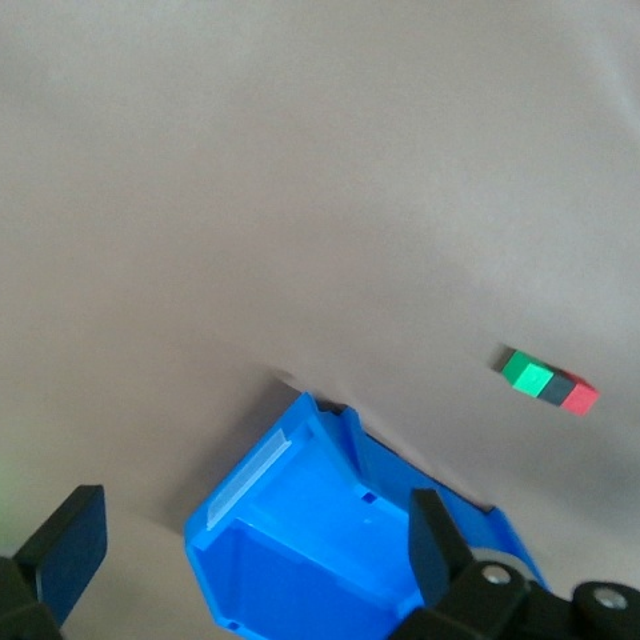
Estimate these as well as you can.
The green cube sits fifty-four centimetres from the camera.
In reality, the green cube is four centimetres wide.
